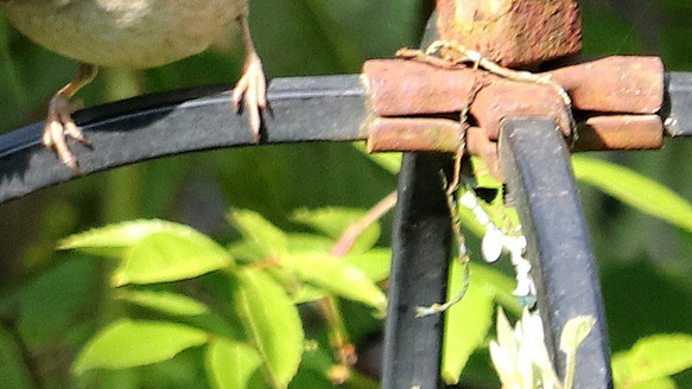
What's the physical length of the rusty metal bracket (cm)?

8.5cm

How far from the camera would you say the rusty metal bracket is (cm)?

81.6cm

